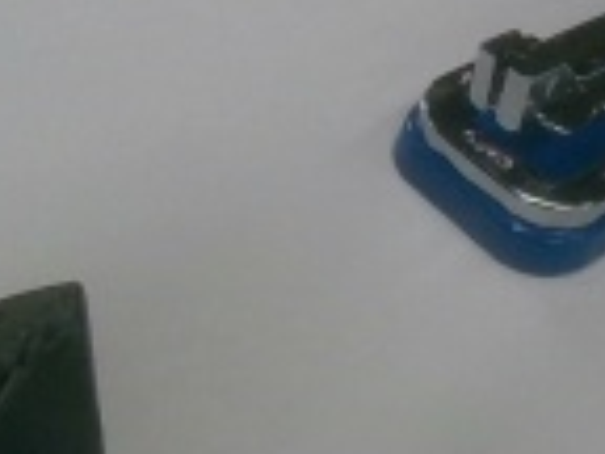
Can you tell how far the spot at pixel (350, 119) is from the camera? In millimeters, please. Answer in JSON.

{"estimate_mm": 237}

The spot at pixel (598, 414) is it farther from camera than the spot at pixel (77, 212)? Answer in JSON.

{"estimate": false}

Say which is more distant from the camera: the spot at pixel (31, 447) or the spot at pixel (573, 174). Answer in JSON.

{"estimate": "spot at pixel (573, 174)"}

Please give distance of the spot at pixel (598, 414) from the spot at pixel (355, 372). In millimeters, please. Answer in JSON.

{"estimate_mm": 50}

camera to the spot at pixel (355, 372) distance pls
In millimeters, please. Answer in JSON.

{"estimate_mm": 184}

